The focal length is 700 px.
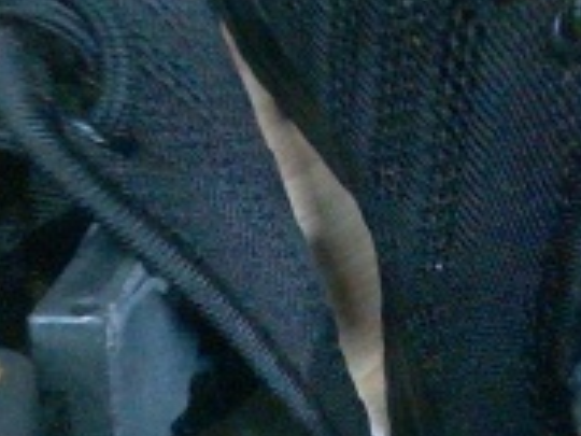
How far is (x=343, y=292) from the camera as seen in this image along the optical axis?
0.603 feet

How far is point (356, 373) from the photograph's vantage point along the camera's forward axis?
0.588ft

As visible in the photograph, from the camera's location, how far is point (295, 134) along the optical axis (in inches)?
7.48

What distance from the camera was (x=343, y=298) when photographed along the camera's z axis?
0.601 feet

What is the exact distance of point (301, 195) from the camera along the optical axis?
0.188 metres

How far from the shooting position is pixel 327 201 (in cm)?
18.8
